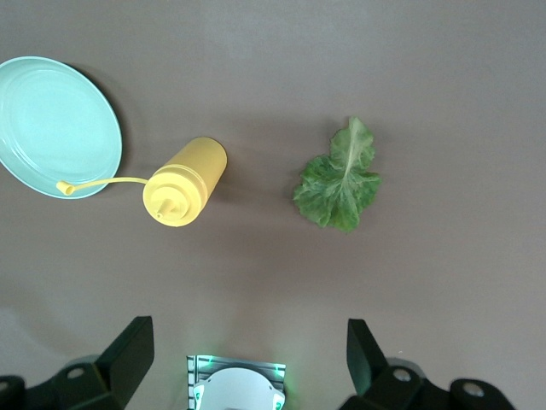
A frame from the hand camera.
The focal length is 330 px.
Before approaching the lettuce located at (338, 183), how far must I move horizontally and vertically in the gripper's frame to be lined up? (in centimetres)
Shift 10.5 cm to the right and 5.7 cm up.
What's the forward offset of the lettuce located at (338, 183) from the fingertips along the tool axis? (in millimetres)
About 321 mm.
